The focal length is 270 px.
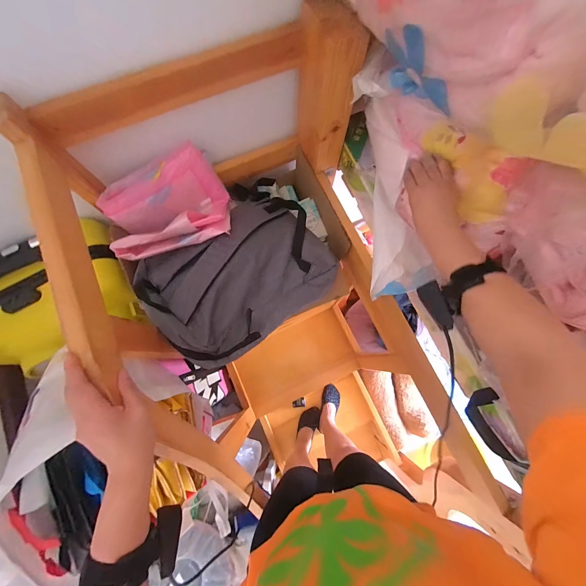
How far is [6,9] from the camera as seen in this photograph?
1.330 feet

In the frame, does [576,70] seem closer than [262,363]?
Yes

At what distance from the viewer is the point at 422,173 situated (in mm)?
457

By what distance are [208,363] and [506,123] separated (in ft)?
1.874

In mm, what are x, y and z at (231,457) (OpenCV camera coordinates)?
(-142, 379, 616)

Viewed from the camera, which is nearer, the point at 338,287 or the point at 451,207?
the point at 451,207

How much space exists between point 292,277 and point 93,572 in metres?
0.529

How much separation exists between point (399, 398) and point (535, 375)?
1.251 metres

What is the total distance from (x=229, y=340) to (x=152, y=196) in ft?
1.144

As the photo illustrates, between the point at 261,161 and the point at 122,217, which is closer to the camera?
the point at 122,217

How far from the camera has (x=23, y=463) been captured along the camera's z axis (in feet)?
1.242

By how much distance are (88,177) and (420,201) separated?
63.3 centimetres

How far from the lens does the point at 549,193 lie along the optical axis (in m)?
0.318

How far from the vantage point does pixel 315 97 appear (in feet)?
1.781

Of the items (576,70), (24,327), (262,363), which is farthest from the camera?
(262,363)

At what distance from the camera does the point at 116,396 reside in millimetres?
336

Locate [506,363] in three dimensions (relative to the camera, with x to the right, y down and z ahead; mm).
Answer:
(224, 74, 280)

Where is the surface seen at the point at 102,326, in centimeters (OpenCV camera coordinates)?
(-26.3, 4.6, 36.9)

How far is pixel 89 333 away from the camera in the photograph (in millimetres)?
348

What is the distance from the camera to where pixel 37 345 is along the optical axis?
2.068 feet

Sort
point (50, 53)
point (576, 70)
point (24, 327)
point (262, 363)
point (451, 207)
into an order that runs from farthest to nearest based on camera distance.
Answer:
point (262, 363) > point (24, 327) > point (50, 53) > point (451, 207) > point (576, 70)

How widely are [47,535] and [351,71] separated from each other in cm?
91.2

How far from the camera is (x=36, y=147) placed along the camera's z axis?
1.344 feet
